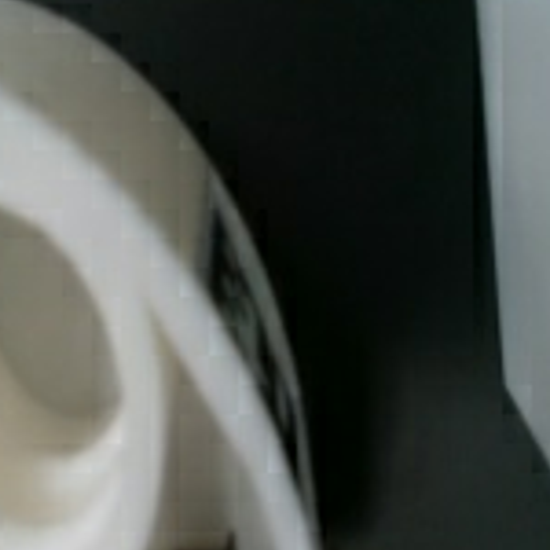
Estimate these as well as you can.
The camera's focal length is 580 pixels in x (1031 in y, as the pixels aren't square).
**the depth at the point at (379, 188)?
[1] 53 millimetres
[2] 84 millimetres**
2

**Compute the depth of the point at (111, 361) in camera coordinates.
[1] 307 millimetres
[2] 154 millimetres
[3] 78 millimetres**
3

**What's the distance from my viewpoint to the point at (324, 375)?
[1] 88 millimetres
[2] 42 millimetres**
1

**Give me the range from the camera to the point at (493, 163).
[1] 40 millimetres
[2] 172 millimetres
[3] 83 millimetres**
3

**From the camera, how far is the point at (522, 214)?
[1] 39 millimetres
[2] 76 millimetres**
2

